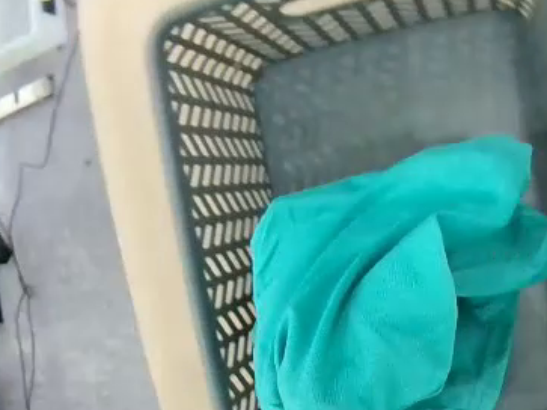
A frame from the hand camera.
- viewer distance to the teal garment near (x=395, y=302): 13.1cm
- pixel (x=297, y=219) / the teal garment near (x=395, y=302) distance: 4.0cm
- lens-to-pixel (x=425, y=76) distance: 35.4cm
